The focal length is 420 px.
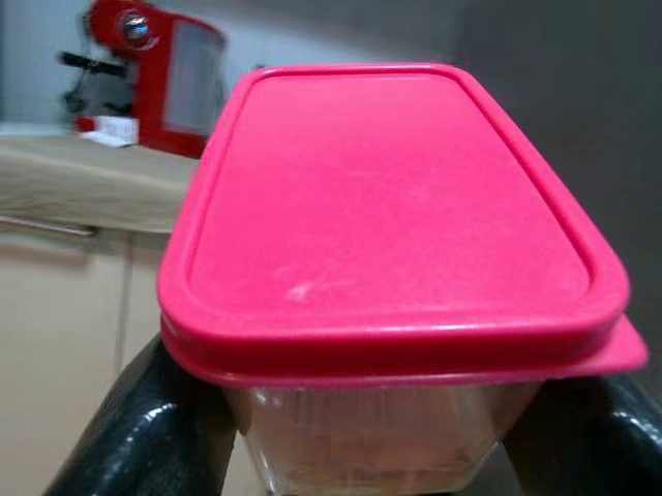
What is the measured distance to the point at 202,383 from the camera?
6.2 cm

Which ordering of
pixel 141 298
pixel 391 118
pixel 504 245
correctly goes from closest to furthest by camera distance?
pixel 504 245 < pixel 391 118 < pixel 141 298

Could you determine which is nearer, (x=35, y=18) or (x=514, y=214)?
(x=514, y=214)

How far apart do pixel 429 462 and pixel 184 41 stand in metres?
0.90

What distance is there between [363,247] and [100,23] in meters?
0.95

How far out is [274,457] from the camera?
7.9 cm

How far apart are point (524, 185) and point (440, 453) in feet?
0.17

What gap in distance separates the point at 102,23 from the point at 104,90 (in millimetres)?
196

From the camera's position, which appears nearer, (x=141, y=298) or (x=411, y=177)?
(x=411, y=177)

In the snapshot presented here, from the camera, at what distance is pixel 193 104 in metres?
0.85

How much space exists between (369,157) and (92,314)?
0.62m

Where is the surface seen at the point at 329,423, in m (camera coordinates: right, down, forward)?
(0.000, 0.029, 0.068)

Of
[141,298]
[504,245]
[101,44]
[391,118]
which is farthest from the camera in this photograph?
[101,44]

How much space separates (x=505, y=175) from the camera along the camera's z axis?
6.8 cm

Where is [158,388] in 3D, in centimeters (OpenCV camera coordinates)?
(-2.4, 2.0, 5.9)

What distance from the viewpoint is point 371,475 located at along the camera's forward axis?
0.275ft

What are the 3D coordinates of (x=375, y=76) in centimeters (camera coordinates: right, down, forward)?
(1.1, -3.9, 9.8)

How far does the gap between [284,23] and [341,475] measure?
1046 mm

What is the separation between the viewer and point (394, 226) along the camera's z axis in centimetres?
6.1

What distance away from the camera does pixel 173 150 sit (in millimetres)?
849

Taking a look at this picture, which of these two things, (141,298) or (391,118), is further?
(141,298)

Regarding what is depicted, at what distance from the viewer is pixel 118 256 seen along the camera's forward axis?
1.854ft

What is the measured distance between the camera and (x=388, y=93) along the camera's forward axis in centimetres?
9.1
